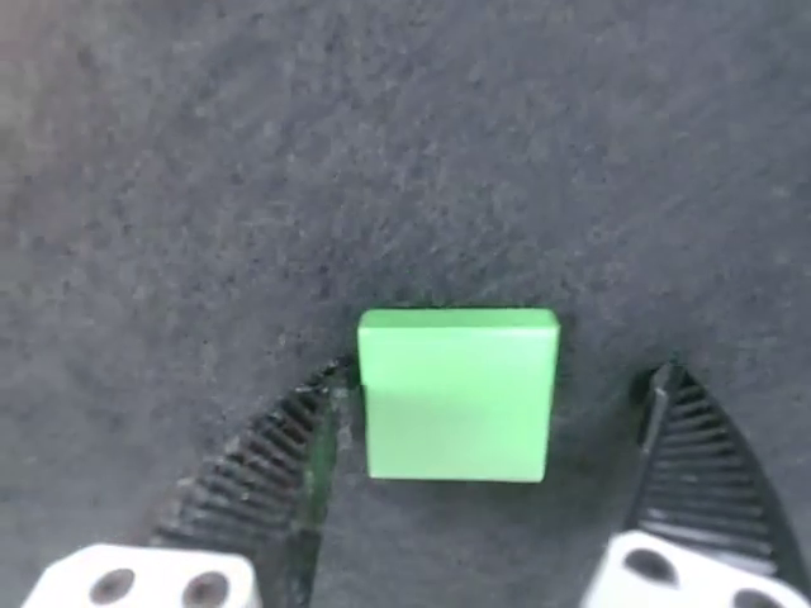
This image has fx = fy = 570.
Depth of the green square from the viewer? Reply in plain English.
That's 121 mm.
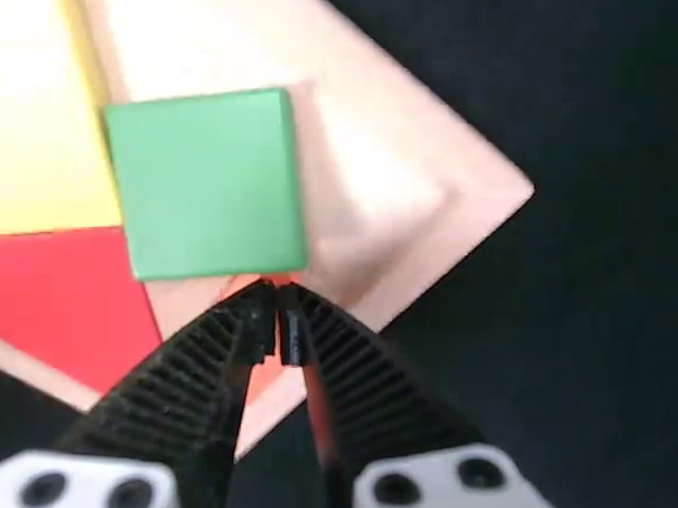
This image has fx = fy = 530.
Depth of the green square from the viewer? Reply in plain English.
That's 116 mm.
